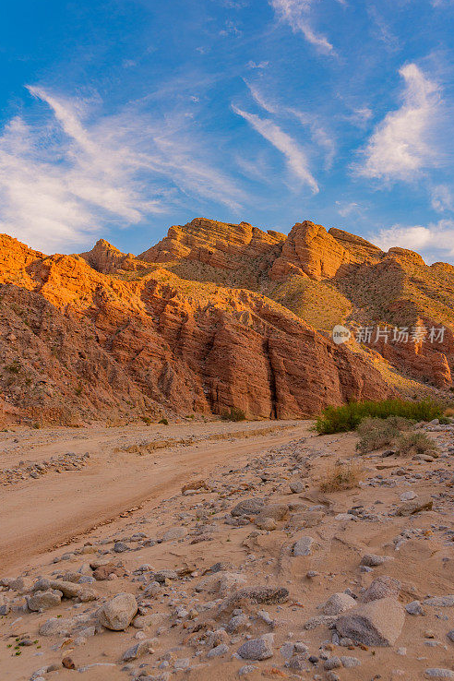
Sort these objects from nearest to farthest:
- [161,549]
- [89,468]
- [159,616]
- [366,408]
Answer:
[159,616]
[161,549]
[89,468]
[366,408]

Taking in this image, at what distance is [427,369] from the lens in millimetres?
57919

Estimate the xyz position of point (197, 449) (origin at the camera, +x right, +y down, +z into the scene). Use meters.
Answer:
(-1.30, 4.76, 17.46)

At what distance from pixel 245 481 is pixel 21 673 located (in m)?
6.80

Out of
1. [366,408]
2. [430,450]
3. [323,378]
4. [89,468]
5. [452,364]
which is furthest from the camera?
[452,364]

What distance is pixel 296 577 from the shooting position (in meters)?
3.73

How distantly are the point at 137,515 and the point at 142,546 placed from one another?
8.15 ft

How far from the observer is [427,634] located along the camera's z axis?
2510mm

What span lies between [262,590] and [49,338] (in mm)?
27690

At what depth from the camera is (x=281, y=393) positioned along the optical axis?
40.3 m

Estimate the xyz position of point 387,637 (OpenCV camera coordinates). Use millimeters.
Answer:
(986, 1825, 2472)

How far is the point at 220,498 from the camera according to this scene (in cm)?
799

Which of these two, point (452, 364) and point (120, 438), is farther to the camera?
point (452, 364)

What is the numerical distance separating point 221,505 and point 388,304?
68.0 meters

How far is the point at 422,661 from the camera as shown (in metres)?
2.24

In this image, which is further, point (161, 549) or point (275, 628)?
point (161, 549)

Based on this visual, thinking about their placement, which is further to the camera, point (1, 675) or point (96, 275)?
point (96, 275)

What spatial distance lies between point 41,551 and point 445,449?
809 cm

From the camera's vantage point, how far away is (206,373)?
37.8 m

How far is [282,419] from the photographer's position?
38.9 m

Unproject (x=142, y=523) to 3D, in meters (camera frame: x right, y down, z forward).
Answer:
(-1.43, 3.12, 6.86)

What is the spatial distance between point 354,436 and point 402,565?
12.1 metres

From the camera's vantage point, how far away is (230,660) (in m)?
2.54
